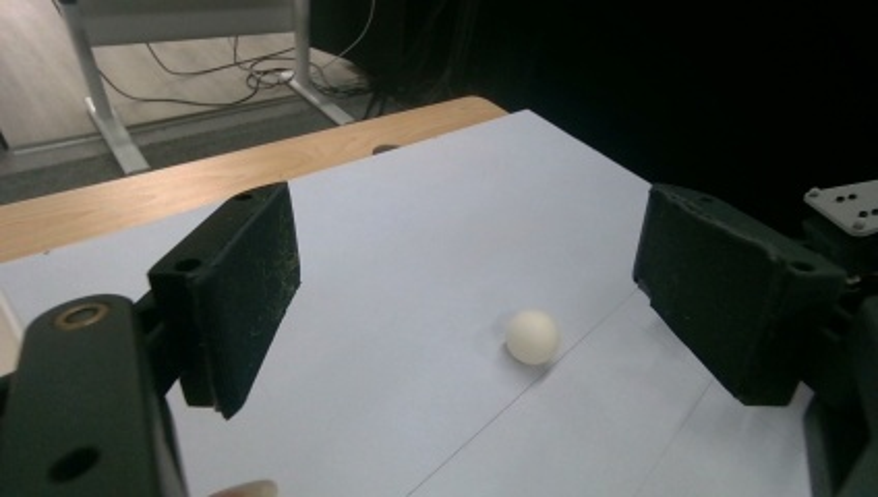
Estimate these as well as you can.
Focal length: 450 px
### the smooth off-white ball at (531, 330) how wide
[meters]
0.039 meters

